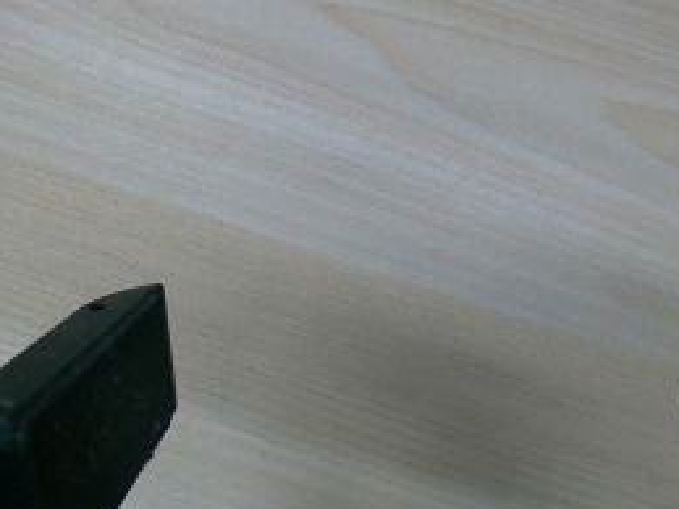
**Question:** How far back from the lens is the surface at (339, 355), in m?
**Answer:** approx. 0.145 m

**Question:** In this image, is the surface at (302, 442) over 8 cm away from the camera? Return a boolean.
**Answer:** true

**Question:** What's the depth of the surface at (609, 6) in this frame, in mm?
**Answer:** approx. 166 mm

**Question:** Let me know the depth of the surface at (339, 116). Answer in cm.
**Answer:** approx. 16.0 cm

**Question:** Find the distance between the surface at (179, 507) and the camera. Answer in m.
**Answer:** approx. 0.138 m

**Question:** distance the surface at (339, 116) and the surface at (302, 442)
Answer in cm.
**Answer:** approx. 8.7 cm

